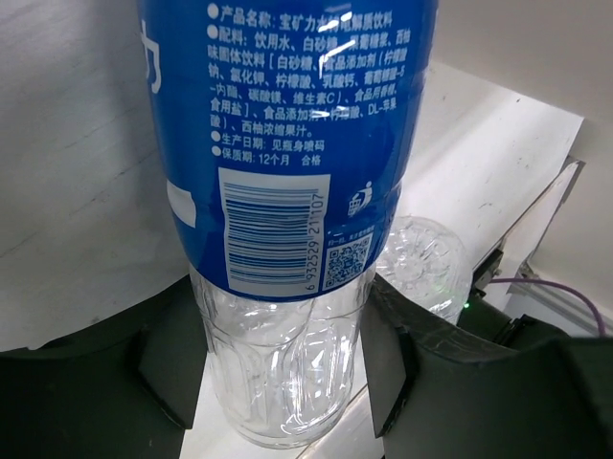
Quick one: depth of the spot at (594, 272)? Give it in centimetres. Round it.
The spot at (594, 272) sits about 67 centimetres away.
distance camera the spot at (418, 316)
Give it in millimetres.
I'd say 93 millimetres.
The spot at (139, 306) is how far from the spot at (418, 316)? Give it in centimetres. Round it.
roughly 7 centimetres
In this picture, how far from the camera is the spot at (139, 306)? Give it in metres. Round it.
0.10 metres from the camera.
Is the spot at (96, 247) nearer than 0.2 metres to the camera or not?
yes
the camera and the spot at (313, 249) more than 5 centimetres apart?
yes
